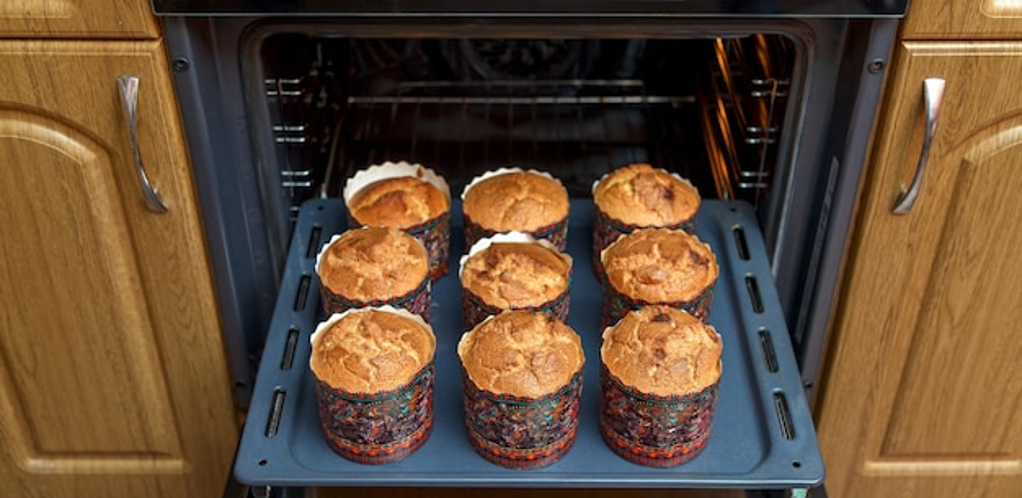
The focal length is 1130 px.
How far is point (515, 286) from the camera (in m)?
1.358
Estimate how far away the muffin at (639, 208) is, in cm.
147.4
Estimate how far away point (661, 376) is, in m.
1.240
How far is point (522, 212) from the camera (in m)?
1.476
